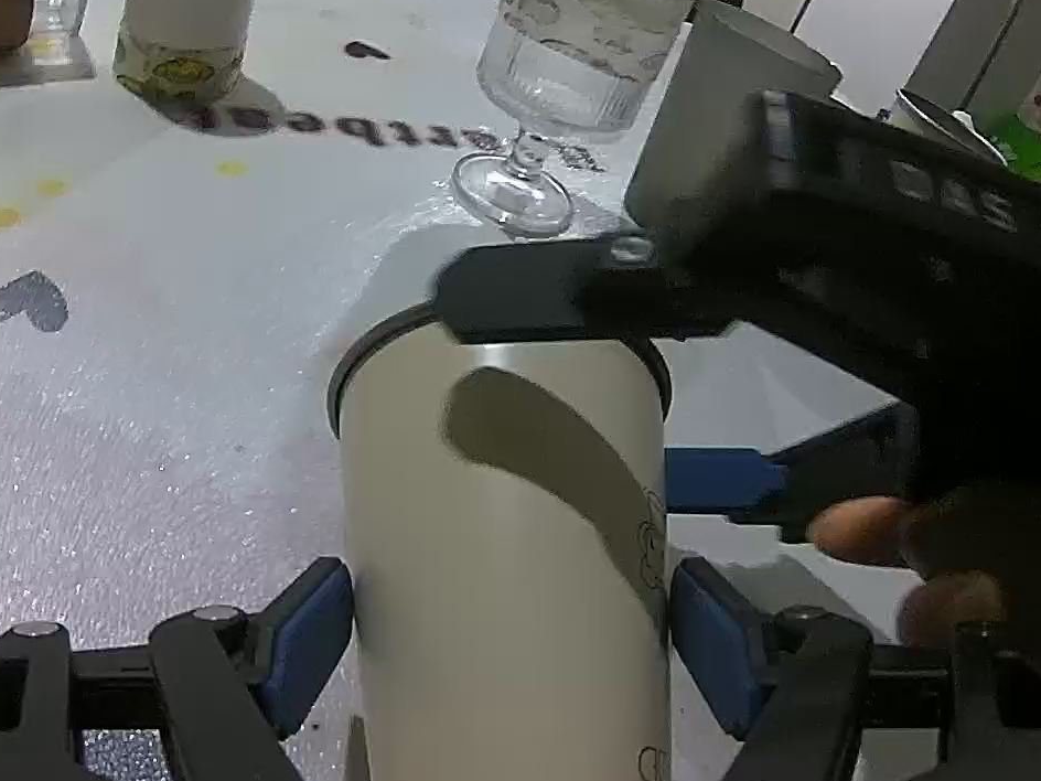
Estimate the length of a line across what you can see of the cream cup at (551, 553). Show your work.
Real span ~ 5.4 cm
Edges: (345, 555), (666, 553)
Span in the image = sqrt((666 - 345)**2 + (555 - 553)**2) = 321 px
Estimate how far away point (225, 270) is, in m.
0.27
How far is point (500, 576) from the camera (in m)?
0.12
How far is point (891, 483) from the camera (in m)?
0.17
